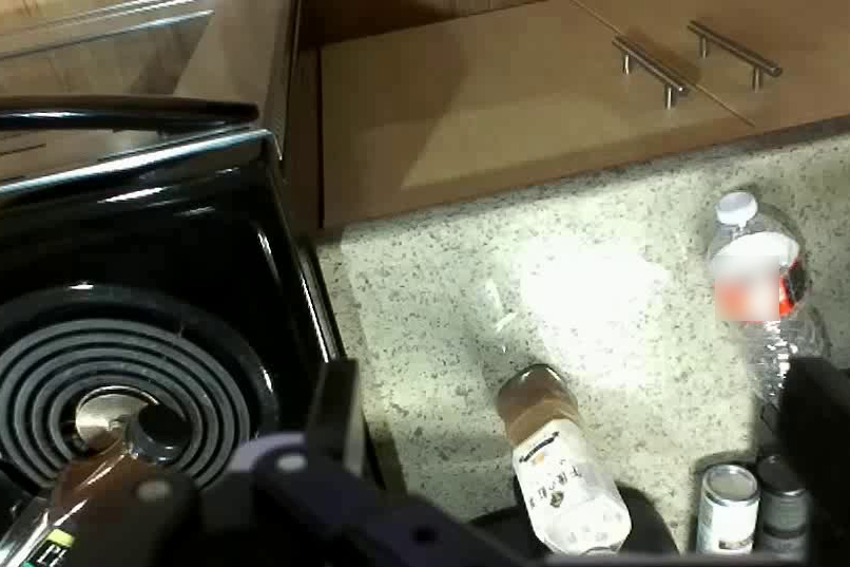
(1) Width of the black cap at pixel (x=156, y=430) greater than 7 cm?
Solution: Nope.
